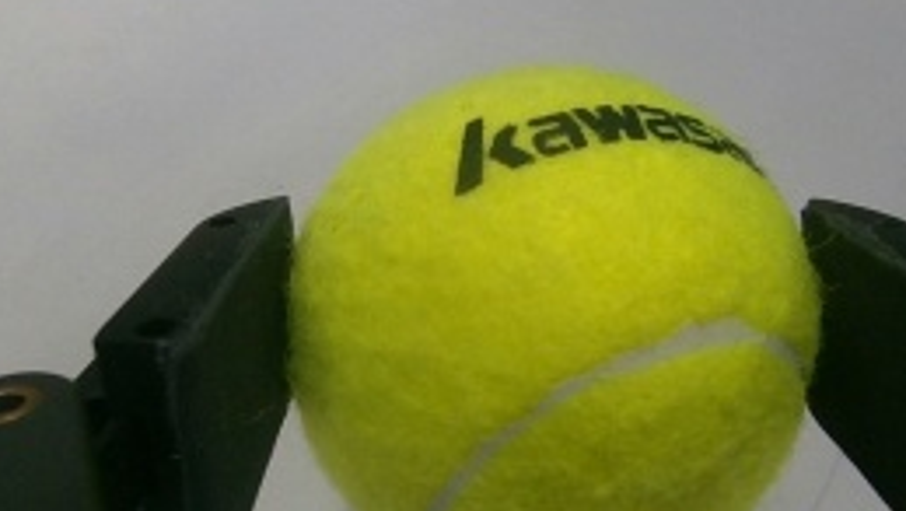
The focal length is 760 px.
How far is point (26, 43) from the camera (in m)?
0.202
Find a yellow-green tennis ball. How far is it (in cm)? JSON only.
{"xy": [554, 309], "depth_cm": 6.4}
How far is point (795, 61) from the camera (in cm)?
25.1
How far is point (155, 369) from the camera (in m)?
0.068
